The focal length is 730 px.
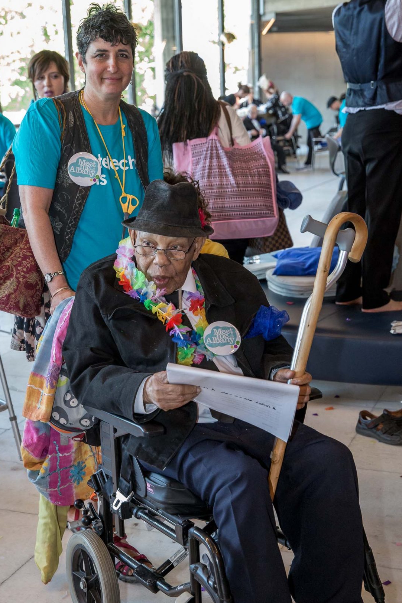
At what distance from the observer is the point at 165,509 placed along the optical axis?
1752 mm

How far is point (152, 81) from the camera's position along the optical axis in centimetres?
1216

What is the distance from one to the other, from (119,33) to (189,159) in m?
1.62

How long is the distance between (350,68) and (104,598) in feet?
9.09

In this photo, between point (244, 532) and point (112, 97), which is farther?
point (112, 97)

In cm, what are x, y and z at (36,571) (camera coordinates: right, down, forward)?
(-54, 89, 241)

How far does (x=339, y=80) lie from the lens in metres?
22.7

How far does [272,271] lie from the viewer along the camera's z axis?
434 cm

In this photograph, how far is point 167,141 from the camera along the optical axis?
3.80 m

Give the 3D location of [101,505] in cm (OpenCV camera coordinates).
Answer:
(-28, 57, 205)

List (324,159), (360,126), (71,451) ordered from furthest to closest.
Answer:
1. (324,159)
2. (360,126)
3. (71,451)

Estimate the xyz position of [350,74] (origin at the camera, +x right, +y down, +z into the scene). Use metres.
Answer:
(0.74, -1.13, 3.67)

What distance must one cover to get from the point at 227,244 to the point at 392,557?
6.53ft

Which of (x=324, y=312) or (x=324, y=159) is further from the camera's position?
(x=324, y=159)

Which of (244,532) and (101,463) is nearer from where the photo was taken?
(244,532)

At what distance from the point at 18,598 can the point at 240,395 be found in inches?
46.2

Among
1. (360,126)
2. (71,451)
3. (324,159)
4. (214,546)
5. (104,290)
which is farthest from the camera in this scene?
(324,159)

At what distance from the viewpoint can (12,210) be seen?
4296 millimetres

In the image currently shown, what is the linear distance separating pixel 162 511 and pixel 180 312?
0.50 meters

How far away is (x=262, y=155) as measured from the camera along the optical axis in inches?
152

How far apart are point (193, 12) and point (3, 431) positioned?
1159cm

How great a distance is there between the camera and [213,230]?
1878mm

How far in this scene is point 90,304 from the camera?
1.85 meters
